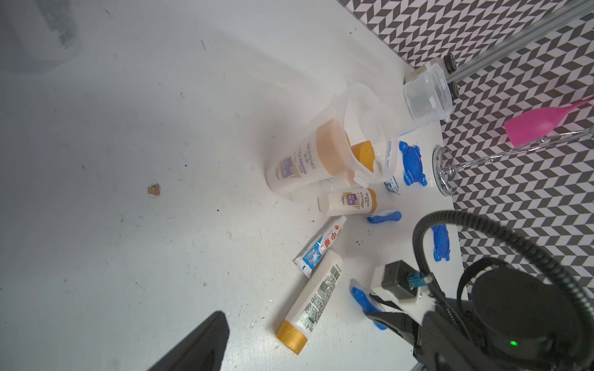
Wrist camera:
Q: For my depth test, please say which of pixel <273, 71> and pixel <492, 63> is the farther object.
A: pixel <492, 63>
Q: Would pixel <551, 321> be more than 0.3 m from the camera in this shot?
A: No
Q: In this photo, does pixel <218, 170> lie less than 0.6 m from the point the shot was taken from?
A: Yes
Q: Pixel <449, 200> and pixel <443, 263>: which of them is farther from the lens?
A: pixel <449, 200>
